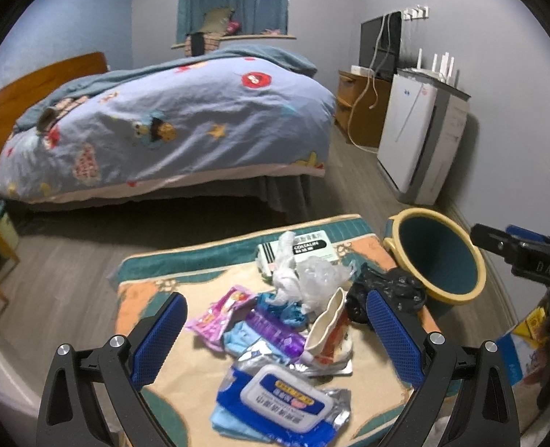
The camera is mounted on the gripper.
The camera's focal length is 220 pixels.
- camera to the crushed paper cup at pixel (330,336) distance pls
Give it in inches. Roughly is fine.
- The crushed paper cup at pixel (330,336) sits about 9 inches away.
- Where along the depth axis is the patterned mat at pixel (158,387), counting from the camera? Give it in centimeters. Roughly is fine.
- Somewhere near 22 centimeters.
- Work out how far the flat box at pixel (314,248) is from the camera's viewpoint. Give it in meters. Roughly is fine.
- Looks like 0.39 meters.
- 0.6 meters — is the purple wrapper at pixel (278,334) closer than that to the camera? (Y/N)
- Y.
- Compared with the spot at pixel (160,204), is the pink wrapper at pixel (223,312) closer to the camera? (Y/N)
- Y.
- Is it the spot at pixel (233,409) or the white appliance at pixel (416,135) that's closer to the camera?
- The spot at pixel (233,409) is closer.
